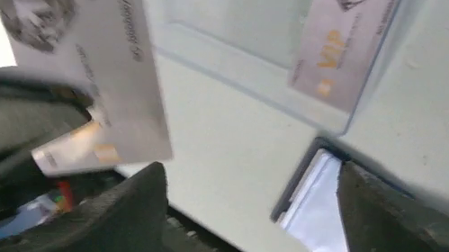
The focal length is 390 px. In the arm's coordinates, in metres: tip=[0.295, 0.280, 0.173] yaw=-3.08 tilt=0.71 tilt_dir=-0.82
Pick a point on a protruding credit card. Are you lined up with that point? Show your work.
Protruding credit card: pixel (354, 3)
Going straight down, the gripper lands at: (347, 88)
Gap right in the picture ≈ 0.000 m
Gap up in the picture ≈ 0.055 m
Picture right, in the arm's axes = (cos(yaw), sin(yaw)) = (cos(-3.08), sin(-3.08)) = (-0.998, -0.062)
Picture up, in the arm's axes = (-sin(yaw), cos(yaw)) = (0.062, -0.998)
Move = gap right · picture right + gap up · picture up = 0.000 · (-0.998, -0.062) + 0.055 · (0.062, -0.998) = (0.003, -0.055) m
Target = tip + move = (0.295, 0.280) + (0.003, -0.055) = (0.298, 0.225) m
Length of the move = √(0.003² + (-0.055)²) = 0.055 m
Lined up (within 0.02 m)? 0.055 ≥ 0.02, so no
